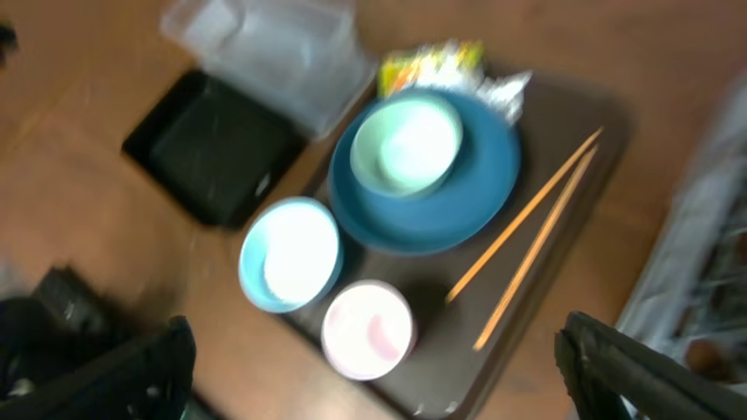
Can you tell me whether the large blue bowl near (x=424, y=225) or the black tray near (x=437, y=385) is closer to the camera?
The black tray.
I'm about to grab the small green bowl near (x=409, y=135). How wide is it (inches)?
4.4 in.
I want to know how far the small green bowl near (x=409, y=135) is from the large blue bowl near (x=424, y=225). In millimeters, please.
116 mm.
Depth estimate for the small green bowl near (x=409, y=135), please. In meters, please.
0.465 m.
